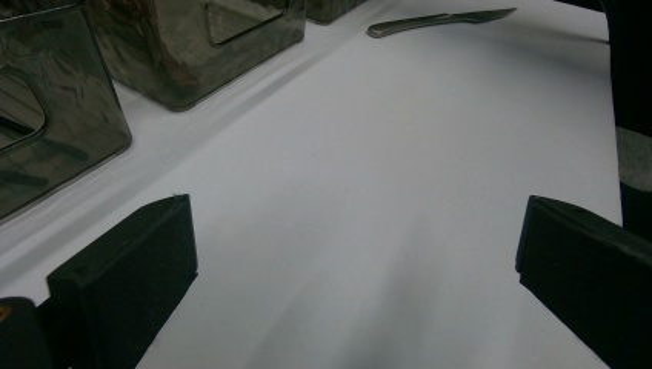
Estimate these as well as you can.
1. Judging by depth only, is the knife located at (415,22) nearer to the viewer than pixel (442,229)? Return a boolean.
false
